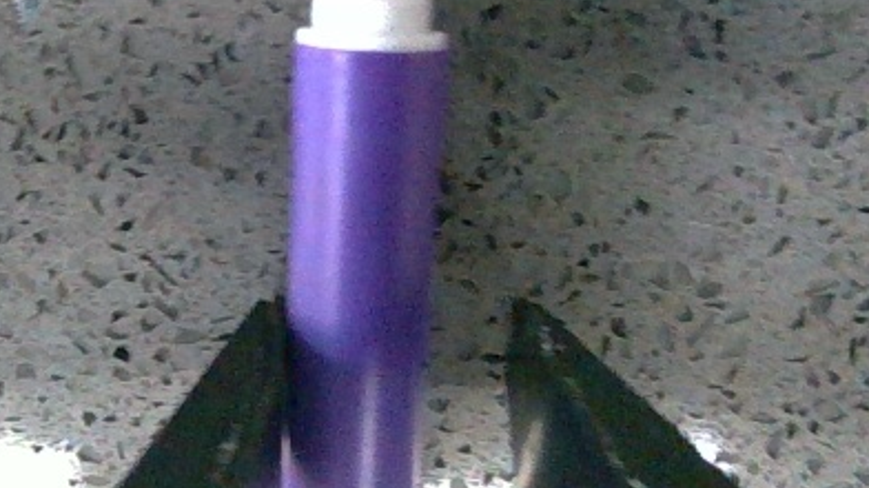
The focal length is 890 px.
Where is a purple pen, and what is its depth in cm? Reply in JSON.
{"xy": [373, 54], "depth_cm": 8.3}
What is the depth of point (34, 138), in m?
0.102
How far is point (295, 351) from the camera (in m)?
0.092
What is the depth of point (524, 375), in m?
0.097
